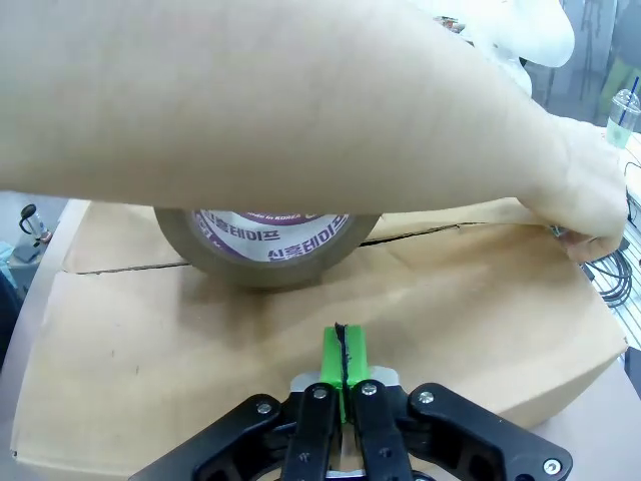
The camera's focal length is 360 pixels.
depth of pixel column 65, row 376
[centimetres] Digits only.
14.0

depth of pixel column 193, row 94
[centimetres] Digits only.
8.1

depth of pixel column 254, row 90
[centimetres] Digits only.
8.5

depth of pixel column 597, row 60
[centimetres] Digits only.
223.9

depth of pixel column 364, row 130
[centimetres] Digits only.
10.1

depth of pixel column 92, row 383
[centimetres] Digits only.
13.9

